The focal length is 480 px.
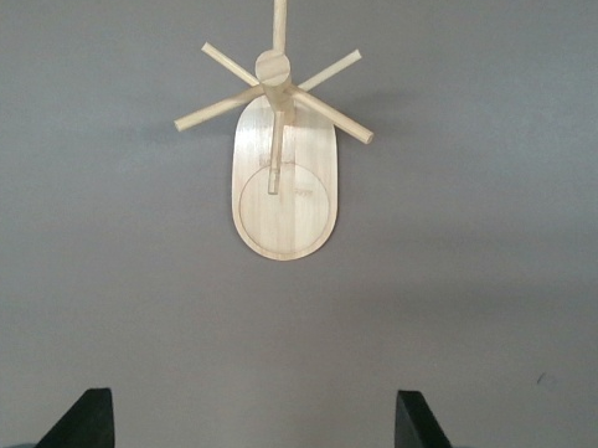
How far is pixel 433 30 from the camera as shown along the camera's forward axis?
0.616 meters

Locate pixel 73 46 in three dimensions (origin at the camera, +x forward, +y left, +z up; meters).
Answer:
(0.618, 0.292, 0.230)

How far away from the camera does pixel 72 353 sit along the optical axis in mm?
663

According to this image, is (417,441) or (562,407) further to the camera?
(562,407)

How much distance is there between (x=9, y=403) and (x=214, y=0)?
0.630 m

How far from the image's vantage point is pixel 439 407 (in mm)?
670

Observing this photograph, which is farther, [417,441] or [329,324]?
[329,324]

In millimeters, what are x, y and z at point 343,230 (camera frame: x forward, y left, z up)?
(644, -58, -9)

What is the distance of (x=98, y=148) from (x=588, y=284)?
68.0 centimetres

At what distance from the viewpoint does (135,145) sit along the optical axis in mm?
631

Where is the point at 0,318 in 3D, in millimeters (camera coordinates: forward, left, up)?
(657, 421, -133)

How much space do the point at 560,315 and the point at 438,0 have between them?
0.444 m

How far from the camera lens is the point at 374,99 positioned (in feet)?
2.053

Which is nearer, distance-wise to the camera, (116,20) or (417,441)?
(417,441)

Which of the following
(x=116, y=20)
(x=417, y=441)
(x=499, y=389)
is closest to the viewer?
(x=417, y=441)

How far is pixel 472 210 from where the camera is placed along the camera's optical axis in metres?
0.641

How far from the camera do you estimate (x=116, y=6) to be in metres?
0.613

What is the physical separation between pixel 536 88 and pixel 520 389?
1.324ft

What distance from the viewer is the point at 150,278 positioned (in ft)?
2.135

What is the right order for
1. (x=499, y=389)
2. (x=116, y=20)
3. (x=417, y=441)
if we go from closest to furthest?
(x=417, y=441)
(x=116, y=20)
(x=499, y=389)

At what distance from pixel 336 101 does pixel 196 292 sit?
316mm

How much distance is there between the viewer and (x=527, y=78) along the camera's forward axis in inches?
24.51

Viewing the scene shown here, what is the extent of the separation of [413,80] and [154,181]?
14.27 inches
